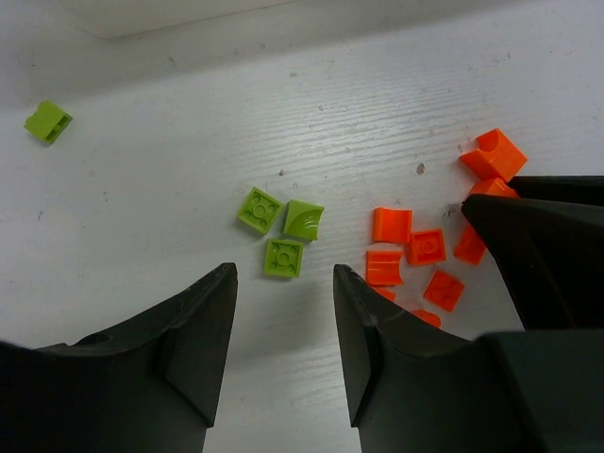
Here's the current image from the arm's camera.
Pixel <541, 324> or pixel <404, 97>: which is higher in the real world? Pixel <541, 324>.
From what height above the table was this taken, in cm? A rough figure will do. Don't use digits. Eighteen centimetres.
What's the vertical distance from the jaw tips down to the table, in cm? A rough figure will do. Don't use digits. Three centimetres.
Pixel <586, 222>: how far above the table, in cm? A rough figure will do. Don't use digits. Seven centimetres.
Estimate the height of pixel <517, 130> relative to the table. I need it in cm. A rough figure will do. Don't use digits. Zero centimetres.
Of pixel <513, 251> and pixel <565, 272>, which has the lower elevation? Pixel <513, 251>.
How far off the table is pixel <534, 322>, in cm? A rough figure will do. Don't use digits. Four centimetres.
